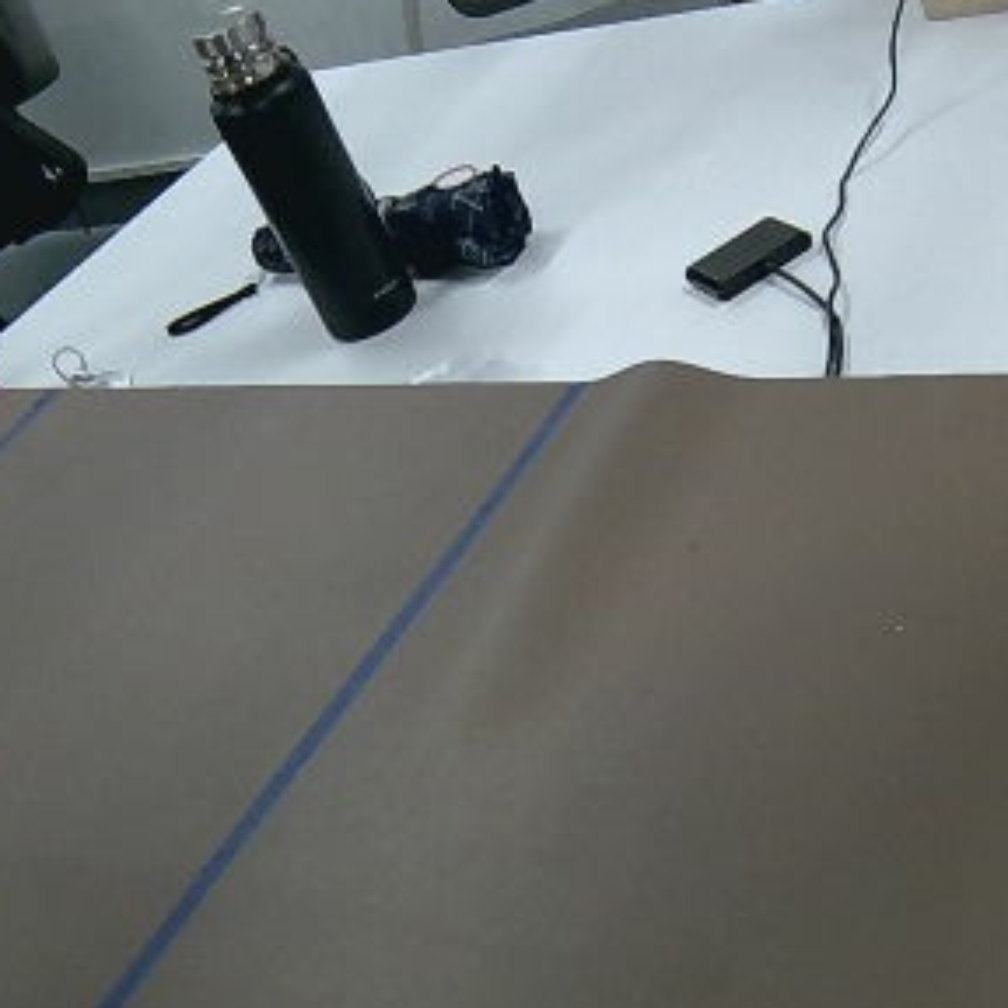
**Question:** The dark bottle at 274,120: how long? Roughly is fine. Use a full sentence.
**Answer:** The longest visible dimension of the dark bottle at 274,120 is 23cm.

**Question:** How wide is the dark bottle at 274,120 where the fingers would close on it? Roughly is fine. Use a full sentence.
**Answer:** Edge to edge, the dark bottle at 274,120 spans 7cm.

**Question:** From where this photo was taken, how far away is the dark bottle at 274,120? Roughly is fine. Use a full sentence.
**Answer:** The depth of the dark bottle at 274,120 is 105cm.

